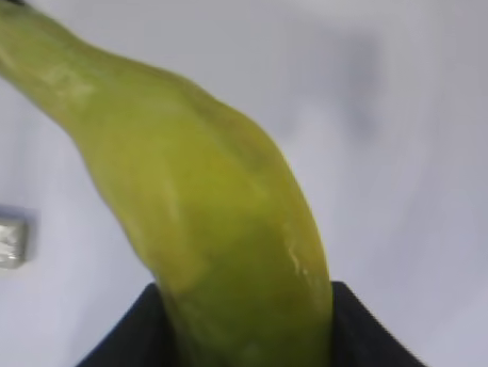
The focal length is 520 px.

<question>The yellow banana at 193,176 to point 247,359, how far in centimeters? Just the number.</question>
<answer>3.3</answer>
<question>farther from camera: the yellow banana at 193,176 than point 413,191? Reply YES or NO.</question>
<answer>NO</answer>
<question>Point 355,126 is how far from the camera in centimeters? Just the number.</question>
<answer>24.4</answer>
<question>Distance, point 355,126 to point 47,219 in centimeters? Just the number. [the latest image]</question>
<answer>15.4</answer>
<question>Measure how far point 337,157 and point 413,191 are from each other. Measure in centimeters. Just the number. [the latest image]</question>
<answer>3.9</answer>
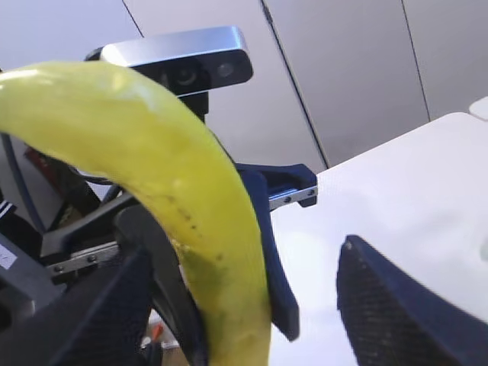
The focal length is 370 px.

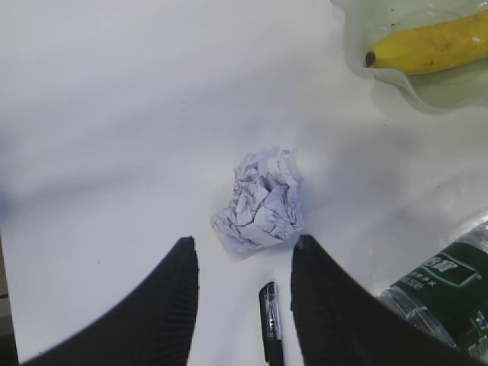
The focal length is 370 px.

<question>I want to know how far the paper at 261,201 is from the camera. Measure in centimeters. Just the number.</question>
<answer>26.5</answer>
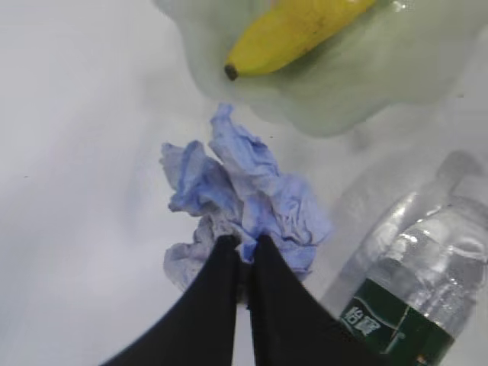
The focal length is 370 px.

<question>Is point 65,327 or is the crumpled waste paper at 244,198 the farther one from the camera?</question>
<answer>point 65,327</answer>
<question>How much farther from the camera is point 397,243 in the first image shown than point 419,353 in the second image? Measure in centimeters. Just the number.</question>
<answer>18.0</answer>
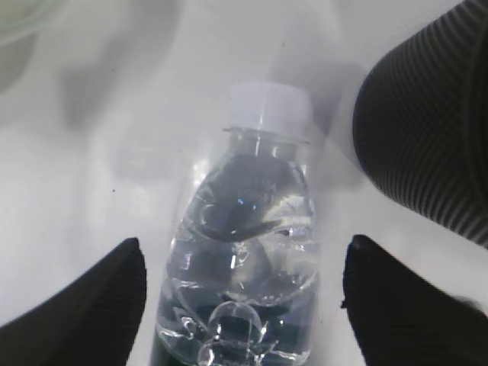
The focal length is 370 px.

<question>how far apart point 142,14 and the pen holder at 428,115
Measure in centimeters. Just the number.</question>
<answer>13.6</answer>
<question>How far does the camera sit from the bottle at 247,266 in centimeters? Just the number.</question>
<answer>12.2</answer>
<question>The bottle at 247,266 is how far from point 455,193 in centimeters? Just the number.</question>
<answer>6.5</answer>
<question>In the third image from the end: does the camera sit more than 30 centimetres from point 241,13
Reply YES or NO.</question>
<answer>YES</answer>
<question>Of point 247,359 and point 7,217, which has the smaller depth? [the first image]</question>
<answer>point 247,359</answer>
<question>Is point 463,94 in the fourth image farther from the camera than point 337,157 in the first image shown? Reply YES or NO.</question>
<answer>YES</answer>
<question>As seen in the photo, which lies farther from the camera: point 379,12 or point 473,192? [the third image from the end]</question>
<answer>point 379,12</answer>
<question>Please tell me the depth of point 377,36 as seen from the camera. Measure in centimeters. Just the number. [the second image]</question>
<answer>122.8</answer>
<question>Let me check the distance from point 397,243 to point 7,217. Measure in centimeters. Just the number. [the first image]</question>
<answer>18.9</answer>
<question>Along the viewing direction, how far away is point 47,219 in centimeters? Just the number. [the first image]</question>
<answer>25.6</answer>
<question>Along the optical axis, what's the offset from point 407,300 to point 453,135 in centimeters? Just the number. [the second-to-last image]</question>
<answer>6.4</answer>
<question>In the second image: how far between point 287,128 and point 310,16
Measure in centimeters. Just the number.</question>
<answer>35.8</answer>
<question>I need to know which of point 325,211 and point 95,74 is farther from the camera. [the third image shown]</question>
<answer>point 95,74</answer>
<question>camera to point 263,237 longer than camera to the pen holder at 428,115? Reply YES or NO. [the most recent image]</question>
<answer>YES</answer>
